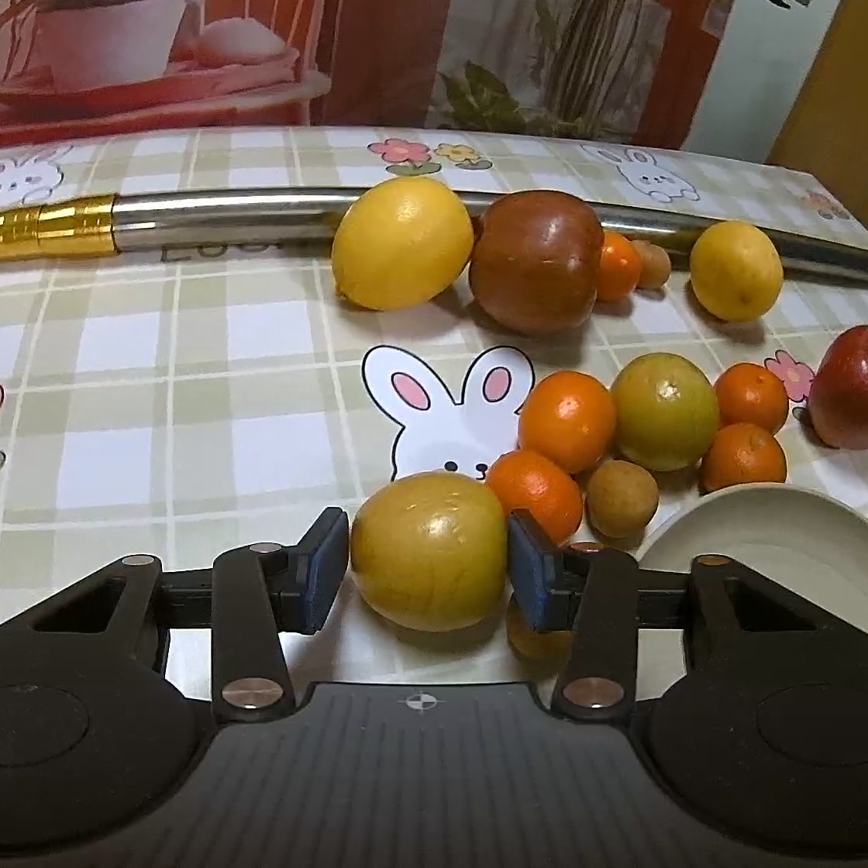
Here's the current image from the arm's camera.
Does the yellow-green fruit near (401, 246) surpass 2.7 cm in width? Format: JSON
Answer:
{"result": true}
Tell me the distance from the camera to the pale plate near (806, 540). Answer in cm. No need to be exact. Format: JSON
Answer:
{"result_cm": 19}
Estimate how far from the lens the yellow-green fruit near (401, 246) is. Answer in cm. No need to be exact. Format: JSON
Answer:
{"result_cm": 22}
